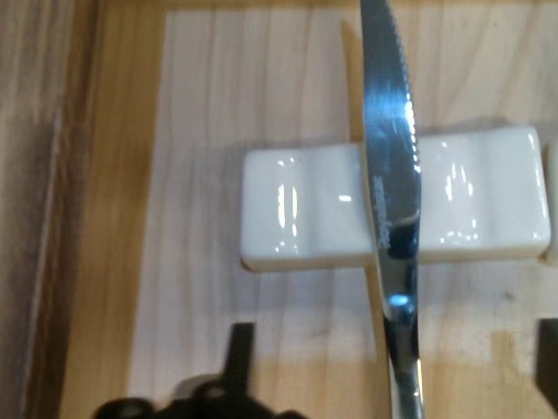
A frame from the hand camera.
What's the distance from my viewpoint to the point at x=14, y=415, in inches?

5.8 in

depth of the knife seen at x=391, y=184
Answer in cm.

22.8 cm

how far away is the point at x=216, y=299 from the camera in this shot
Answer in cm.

25.5 cm

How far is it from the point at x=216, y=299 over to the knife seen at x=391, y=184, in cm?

8.1 cm

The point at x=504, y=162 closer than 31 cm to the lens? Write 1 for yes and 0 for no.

1

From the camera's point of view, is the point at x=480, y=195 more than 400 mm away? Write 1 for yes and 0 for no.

0

